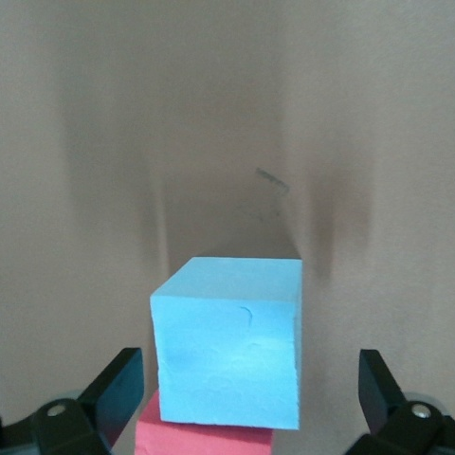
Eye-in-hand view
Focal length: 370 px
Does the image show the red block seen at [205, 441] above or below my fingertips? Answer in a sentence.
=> The red block seen at [205, 441] appears below the fingertips in the image.
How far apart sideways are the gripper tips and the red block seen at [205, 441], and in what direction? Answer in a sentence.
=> The side offset from the fingertips to the red block seen at [205, 441] works out to 1.7 centimeters to the left.
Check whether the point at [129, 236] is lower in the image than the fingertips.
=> No.
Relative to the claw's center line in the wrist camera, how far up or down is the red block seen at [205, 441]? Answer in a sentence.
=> In the end effector frame, the vertical misalignment between the approach axis and the red block seen at [205, 441] is 2.1 centimeters down.
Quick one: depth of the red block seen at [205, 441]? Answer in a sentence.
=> The range from the camera to the red block seen at [205, 441] is 14.7 centimeters.
